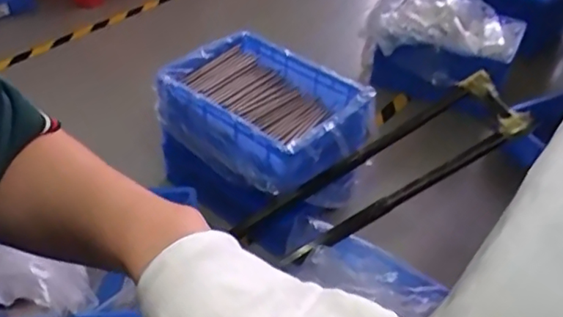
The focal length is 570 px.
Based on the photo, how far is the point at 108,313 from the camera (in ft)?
3.060

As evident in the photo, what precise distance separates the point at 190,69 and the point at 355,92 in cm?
36.0

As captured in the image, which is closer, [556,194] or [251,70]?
[556,194]

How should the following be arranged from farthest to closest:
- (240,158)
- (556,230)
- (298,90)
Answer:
(298,90) → (240,158) → (556,230)

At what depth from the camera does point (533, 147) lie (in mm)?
1418

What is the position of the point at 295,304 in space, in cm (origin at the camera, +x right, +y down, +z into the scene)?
(0.7, 7.2, 27.9)

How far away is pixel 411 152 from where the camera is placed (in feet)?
5.107

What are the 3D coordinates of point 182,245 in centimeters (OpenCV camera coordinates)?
(-5.0, 4.3, 28.4)

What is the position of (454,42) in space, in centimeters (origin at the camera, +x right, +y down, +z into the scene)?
(44.8, -30.0, 146.9)

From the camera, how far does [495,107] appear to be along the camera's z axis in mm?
959

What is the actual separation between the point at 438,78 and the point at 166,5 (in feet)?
3.214

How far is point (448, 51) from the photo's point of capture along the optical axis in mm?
1541

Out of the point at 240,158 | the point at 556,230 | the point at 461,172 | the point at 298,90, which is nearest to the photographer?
the point at 556,230

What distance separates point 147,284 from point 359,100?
95.8 centimetres

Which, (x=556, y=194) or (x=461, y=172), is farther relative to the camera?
(x=461, y=172)

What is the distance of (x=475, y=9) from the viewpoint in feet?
5.155

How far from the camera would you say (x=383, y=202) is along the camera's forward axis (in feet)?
3.174

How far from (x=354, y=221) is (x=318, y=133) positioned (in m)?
0.182

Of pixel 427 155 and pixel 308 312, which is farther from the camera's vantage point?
pixel 427 155

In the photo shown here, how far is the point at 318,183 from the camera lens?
1.144 m

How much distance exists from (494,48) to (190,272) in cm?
141.8

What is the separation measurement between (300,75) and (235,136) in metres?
0.245

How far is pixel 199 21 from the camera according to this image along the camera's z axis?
199.1cm
